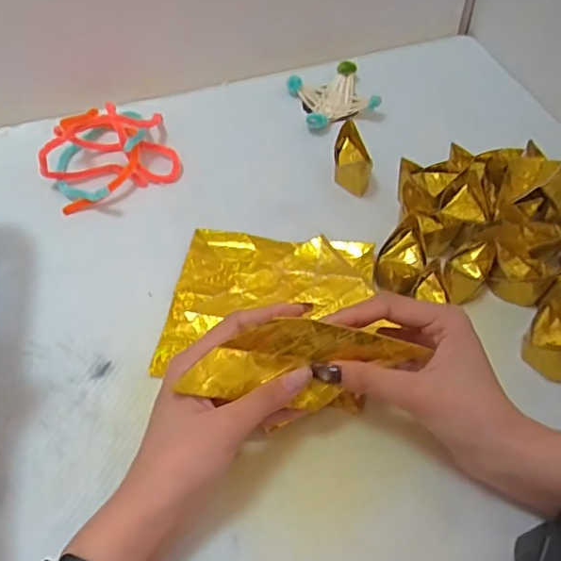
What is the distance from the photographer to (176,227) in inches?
18.92

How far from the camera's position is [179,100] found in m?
0.583

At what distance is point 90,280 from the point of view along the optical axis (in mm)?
451

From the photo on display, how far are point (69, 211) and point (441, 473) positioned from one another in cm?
36.2

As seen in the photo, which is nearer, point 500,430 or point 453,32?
point 500,430

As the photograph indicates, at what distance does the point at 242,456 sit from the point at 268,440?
0.020 metres

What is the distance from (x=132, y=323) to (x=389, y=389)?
20.1 centimetres

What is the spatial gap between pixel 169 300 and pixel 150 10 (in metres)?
0.382

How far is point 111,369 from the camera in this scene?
40.3 cm

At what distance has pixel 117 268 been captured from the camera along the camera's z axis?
1.501 feet

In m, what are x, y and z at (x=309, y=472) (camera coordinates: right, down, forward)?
(0.018, 0.122, 0.364)

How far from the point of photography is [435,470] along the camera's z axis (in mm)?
366

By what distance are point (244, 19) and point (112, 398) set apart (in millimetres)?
463

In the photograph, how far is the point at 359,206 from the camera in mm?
500

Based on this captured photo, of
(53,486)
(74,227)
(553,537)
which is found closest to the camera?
(553,537)

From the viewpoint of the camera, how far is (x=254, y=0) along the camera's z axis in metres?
0.632

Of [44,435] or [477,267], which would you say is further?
[477,267]

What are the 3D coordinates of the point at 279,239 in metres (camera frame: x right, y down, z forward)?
(-0.001, -0.036, 0.483)

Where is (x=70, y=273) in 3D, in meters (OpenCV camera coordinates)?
(-0.172, -0.005, 0.454)

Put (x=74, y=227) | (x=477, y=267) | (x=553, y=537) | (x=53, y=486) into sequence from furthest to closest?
(x=74, y=227), (x=477, y=267), (x=53, y=486), (x=553, y=537)

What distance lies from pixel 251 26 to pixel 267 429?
0.475 meters

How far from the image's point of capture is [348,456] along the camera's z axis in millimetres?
371
